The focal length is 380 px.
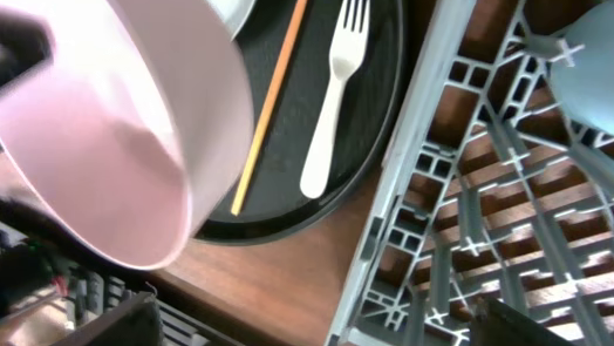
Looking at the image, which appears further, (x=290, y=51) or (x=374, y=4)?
(x=290, y=51)

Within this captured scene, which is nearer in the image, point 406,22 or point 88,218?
point 88,218

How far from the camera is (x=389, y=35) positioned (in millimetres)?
266

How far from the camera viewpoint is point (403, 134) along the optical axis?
0.632 ft

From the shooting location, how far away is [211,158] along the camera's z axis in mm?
127

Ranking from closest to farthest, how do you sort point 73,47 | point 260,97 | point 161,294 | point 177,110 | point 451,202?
point 177,110, point 73,47, point 451,202, point 260,97, point 161,294

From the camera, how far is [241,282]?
1.334 ft

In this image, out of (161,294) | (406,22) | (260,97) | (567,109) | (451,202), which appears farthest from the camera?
(161,294)

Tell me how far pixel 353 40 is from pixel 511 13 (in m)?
0.104

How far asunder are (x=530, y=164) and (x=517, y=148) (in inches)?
3.31

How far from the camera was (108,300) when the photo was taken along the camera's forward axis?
0.459 metres

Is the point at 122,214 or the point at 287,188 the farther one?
the point at 287,188

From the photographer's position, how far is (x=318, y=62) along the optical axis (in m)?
0.295

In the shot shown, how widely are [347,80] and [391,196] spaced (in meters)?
0.113

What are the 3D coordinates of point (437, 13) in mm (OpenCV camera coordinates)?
(59, -72, 170)

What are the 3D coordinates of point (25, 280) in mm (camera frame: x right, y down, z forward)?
(-323, 124, 438)

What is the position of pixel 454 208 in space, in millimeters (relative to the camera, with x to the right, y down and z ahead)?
(114, 27, 290)

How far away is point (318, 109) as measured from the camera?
307mm

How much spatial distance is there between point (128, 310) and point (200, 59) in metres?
0.075

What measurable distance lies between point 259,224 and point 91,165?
19.0 centimetres

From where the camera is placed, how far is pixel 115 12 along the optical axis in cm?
9.6

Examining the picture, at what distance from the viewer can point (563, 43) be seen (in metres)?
0.164

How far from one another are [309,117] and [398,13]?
0.104 m
